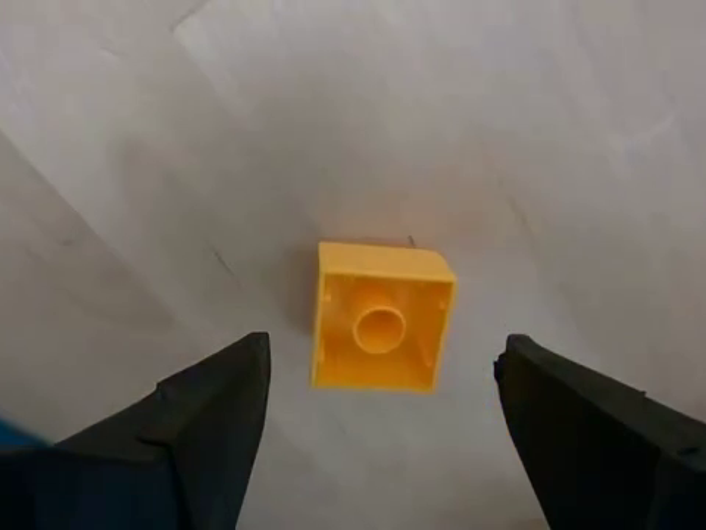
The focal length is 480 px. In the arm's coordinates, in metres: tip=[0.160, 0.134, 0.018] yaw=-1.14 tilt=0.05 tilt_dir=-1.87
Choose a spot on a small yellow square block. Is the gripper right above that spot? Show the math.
Small yellow square block: at (386, 284)
Spot straight below the gripper: (385, 336)
Offset right in the picture: about 0.000 m
Offset up in the picture: about 0.012 m
Picture right, in the arm's axes = (cos(yaw), sin(yaw)) = (cos(-1.14), sin(-1.14)) = (0.418, -0.909)
Picture up, in the arm's axes = (-sin(yaw), cos(yaw)) = (0.909, 0.418)
Move = offset right * picture right + offset up * picture up = 0.000 * (0.418, -0.909) + 0.012 * (0.909, 0.418) = (0.011, 0.005) m
Goal = tip + move = (0.160, 0.134) + (0.011, 0.005) = (0.171, 0.139) m
Distance to move = sqrt(0.011^2 + 0.005^2) = 0.012 m
Lined up (within 0.02 m)? 0.012 < 0.02, so yes
